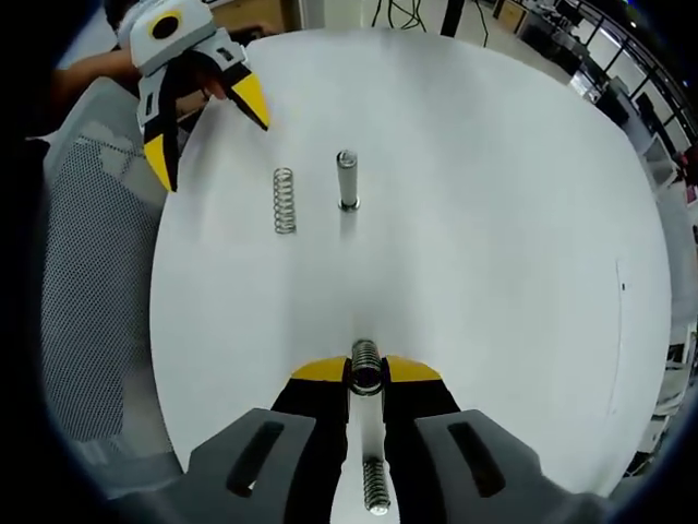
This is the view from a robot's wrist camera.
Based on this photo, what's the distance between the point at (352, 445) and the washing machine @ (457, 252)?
This photo doesn't show any washing machine.
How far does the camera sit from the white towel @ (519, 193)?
I can't see the white towel here.
